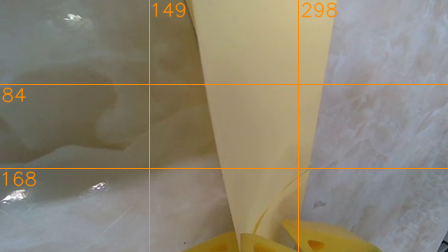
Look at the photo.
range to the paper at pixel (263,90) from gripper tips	63 millimetres.
